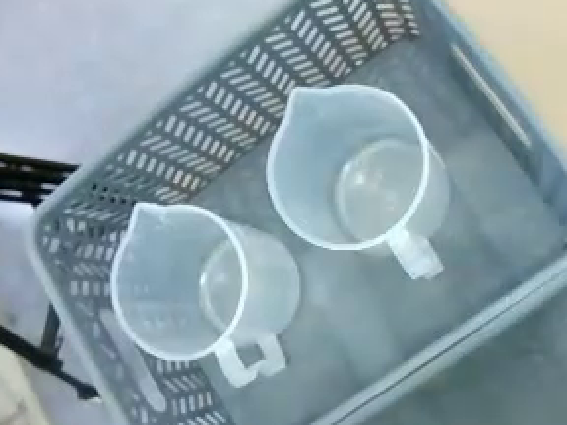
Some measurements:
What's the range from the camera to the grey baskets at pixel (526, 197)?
Around 472 millimeters.
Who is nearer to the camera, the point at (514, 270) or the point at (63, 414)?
The point at (514, 270), I think.
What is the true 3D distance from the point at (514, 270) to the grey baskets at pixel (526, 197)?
That's roughly 51 millimeters.
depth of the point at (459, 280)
480 millimeters, roughly.
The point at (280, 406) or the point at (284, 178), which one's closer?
The point at (284, 178) is the nearer one.
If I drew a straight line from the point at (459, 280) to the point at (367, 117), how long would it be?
That's roughly 129 millimeters.
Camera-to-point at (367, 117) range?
I'd estimate 454 millimeters.
